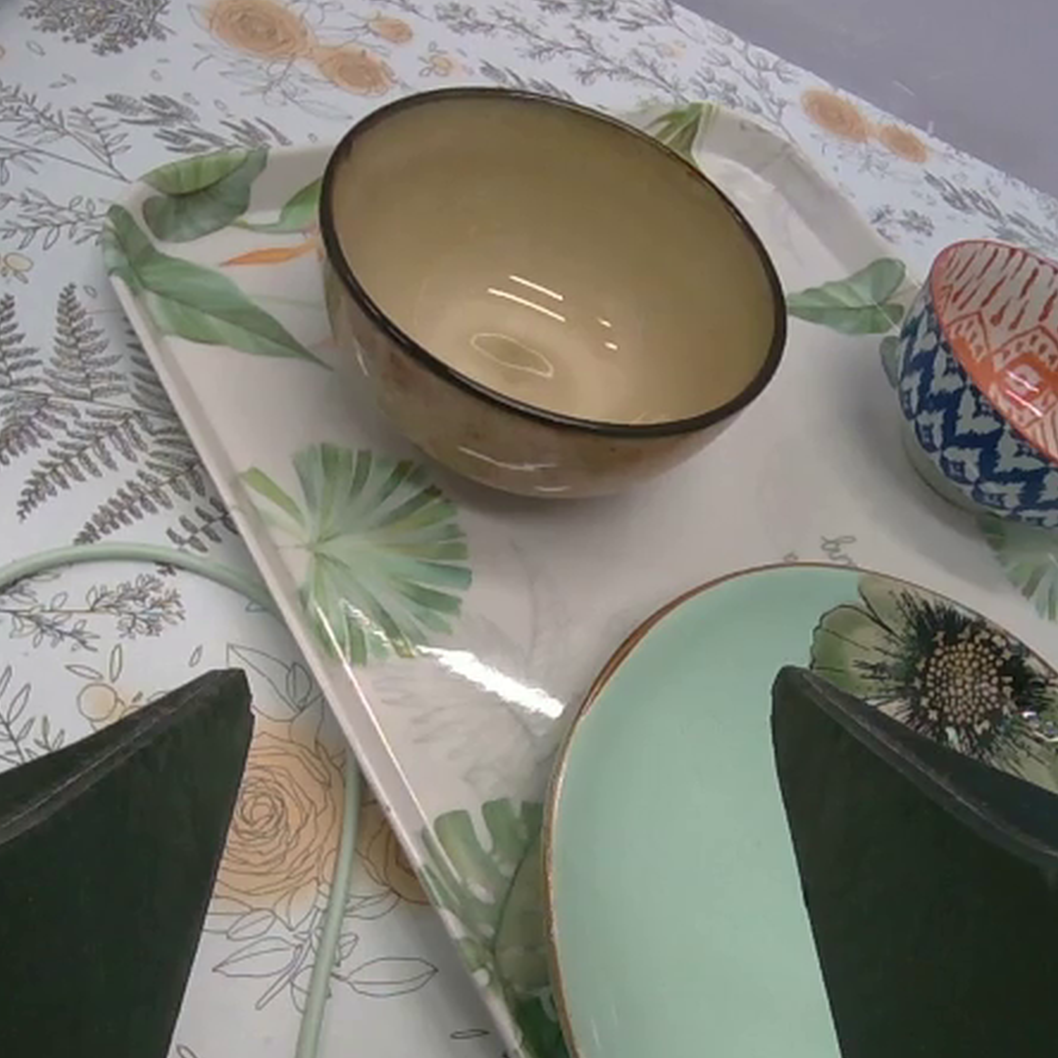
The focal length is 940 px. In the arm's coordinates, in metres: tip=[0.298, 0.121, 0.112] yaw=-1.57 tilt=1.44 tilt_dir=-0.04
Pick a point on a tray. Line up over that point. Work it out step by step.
Tray: at (463, 658)
Going straight down, the gripper lands at: (406, 834)
Offset right in the image ≈ 0.015 m
Offset up in the image ≈ 0.053 m
Image right, in the arm's axes = (cos(yaw), sin(yaw)) = (cos(-1.57), sin(-1.57)) = (0.001, -1.000)
Image up, in the arm's axes = (-sin(yaw), cos(yaw)) = (1.000, 0.001)
Move = offset right × image right + offset up × image up = 0.015 × (0.001, -1.000) + 0.053 × (1.000, 0.001) = (0.053, -0.015) m
Goal = tip + move = (0.298, 0.121) + (0.053, -0.015) = (0.351, 0.106) m
Distance to move = √(0.053² + (-0.015)²) = 0.055 m
Lined up already (within 0.02 m)? 0.055 ≥ 0.02, so no
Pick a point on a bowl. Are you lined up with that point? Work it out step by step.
Bowl: at (554, 301)
Going straight down, the gripper lands at: (406, 834)
Offset right in the image ≈ 0.034 m
Offset up in the image ≈ 0.173 m
Image right, in the arm's axes = (cos(yaw), sin(yaw)) = (cos(-1.57), sin(-1.57)) = (0.001, -1.000)
Image up, in the arm's axes = (-sin(yaw), cos(yaw)) = (1.000, 0.001)
Move = offset right × image right + offset up × image up = 0.034 × (0.001, -1.000) + 0.173 × (1.000, 0.001) = (0.173, -0.034) m
Goal = tip + move = (0.298, 0.121) + (0.173, -0.034) = (0.471, 0.087) m
Distance to move = √(0.173² + (-0.034)²) = 0.176 m
Lined up (within 0.02 m)? 0.176 ≥ 0.02, so no
